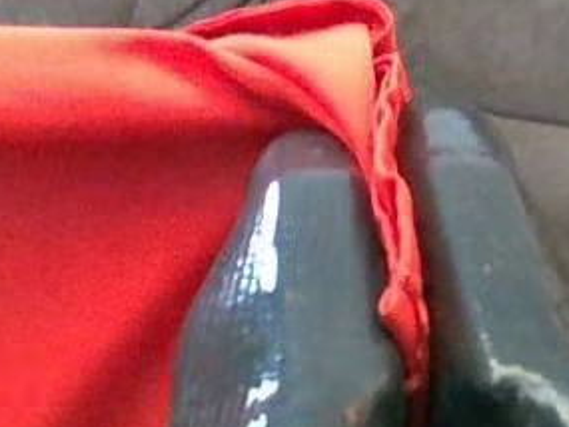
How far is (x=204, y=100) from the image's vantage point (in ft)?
0.283

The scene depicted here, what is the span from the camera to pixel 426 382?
0.062m

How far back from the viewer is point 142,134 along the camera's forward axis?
0.089m

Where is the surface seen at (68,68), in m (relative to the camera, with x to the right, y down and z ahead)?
(-0.024, -0.016, 0.087)

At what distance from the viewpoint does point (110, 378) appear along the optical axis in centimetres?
10.2

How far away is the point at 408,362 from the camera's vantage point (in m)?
0.061

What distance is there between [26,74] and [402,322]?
0.052m

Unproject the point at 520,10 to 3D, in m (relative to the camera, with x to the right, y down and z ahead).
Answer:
(0.195, -0.169, 0.680)

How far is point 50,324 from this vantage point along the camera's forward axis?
0.336ft

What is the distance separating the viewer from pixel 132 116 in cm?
8.8

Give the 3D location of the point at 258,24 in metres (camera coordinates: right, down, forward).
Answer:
(-0.003, -0.022, 0.094)

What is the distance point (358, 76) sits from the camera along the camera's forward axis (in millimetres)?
80

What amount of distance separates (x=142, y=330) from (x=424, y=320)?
0.153 ft

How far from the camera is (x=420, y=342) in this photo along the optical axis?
0.201 ft

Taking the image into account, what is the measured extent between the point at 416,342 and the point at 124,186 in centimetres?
4.4
